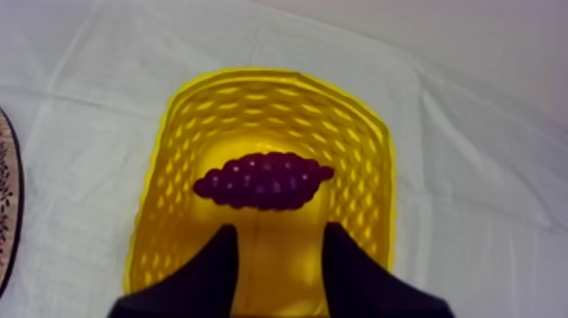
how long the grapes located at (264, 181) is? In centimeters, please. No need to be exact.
11 centimeters
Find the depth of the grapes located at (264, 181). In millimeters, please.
272 millimeters
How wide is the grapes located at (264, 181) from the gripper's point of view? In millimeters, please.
48 millimeters
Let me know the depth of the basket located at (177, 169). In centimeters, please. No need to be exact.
26 centimeters
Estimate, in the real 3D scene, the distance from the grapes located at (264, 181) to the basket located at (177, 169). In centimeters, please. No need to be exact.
7 centimeters
